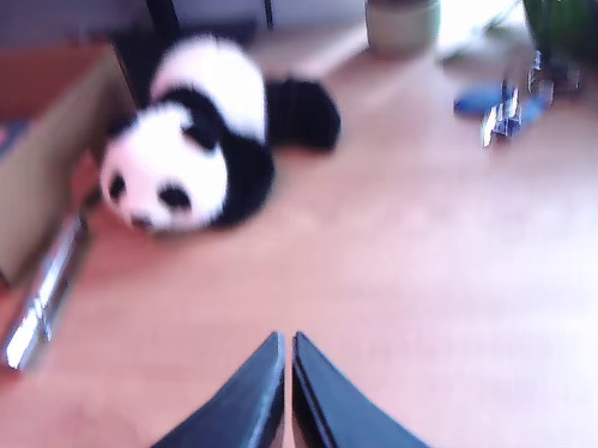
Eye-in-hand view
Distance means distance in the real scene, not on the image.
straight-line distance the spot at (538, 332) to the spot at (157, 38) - 48.1 cm.
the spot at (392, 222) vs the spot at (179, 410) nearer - The spot at (179, 410).
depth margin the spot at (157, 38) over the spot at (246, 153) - 22.6 cm.
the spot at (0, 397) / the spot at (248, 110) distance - 21.9 cm.
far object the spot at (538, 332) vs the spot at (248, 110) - The spot at (248, 110).
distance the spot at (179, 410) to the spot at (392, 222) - 15.5 cm.
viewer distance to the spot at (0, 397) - 26.1 cm.
